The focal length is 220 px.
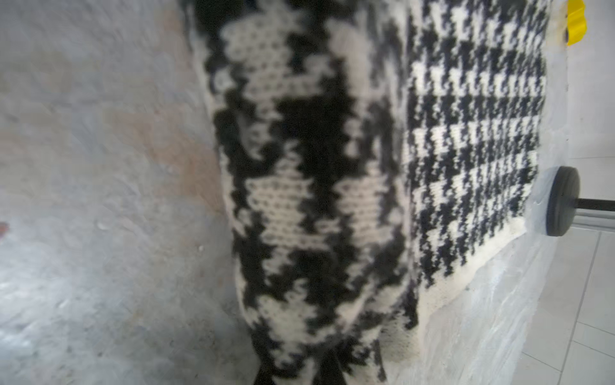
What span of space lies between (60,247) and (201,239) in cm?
3.5

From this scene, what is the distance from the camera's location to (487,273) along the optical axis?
0.802 ft

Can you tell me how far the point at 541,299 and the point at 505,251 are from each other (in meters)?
0.346

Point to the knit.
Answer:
(299, 206)

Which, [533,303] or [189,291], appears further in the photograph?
[533,303]

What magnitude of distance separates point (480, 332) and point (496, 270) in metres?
0.072

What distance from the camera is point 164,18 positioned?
0.210 feet

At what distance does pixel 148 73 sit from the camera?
0.064m

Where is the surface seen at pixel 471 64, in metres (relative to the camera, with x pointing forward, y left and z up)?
(0.135, -0.107, 0.080)

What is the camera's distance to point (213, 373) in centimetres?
8.5

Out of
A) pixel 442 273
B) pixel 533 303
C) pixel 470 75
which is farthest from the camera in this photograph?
pixel 533 303

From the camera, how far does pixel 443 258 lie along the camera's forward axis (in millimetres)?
163

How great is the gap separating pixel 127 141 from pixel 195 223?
30 millimetres

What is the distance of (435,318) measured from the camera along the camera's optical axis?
7.24 inches

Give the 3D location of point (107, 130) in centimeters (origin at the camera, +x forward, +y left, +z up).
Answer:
(6.0, 5.4, 1.9)

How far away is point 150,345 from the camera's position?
0.236ft

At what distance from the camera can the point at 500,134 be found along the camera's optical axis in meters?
0.180

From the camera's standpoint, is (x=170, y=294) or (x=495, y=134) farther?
(x=495, y=134)
